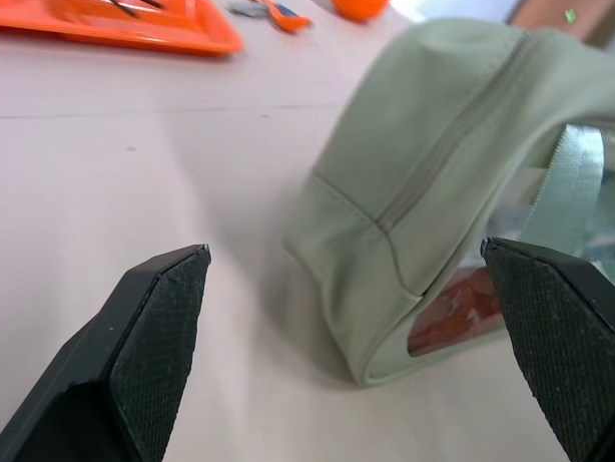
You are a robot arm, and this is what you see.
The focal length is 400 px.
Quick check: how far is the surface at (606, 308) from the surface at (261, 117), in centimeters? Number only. 31.3
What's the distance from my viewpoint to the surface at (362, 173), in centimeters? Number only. 16.6
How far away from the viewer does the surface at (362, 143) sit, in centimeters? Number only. 16.4
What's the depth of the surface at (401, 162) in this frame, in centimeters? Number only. 15.2
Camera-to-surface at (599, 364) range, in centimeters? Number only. 6.1
